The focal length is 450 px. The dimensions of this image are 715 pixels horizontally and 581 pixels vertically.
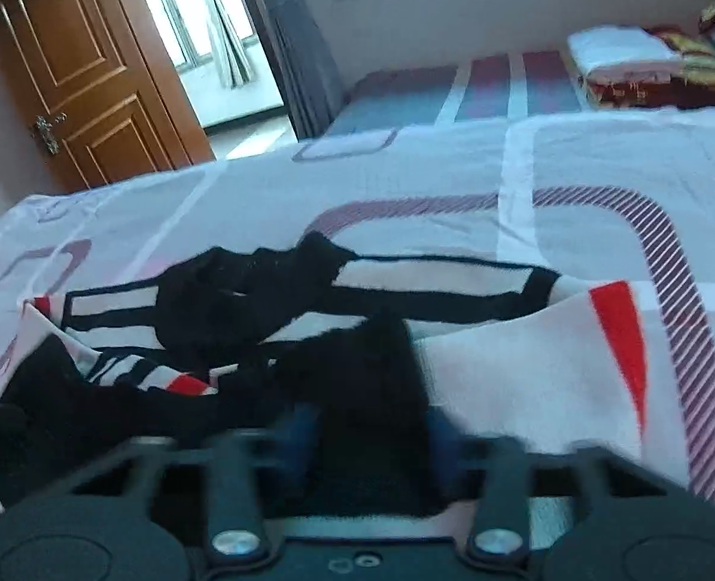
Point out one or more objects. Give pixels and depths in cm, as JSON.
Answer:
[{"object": "wooden door", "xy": [82, 59], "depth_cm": 163.5}]

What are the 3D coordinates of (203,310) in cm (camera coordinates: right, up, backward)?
(-10.4, -1.3, -28.9)

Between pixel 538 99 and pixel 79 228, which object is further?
pixel 538 99

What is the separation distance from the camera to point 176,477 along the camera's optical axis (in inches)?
3.08

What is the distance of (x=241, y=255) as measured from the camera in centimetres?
32.9

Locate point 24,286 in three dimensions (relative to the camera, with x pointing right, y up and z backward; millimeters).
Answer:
(-441, 11, -471)

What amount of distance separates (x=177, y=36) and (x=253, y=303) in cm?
417.9

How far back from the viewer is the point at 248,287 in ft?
0.949

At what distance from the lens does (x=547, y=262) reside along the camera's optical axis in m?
0.233

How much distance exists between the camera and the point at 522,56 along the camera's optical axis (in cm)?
147.1

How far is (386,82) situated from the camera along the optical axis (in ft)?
5.248

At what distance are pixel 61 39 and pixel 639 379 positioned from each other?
237.8 cm

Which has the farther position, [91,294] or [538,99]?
[538,99]

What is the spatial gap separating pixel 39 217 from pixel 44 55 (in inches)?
58.39

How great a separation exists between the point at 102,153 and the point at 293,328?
2.088 meters

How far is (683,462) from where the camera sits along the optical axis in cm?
12.9

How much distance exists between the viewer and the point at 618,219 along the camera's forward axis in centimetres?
24.2

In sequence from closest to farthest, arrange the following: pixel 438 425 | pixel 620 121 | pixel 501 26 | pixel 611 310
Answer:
pixel 438 425 < pixel 611 310 < pixel 620 121 < pixel 501 26
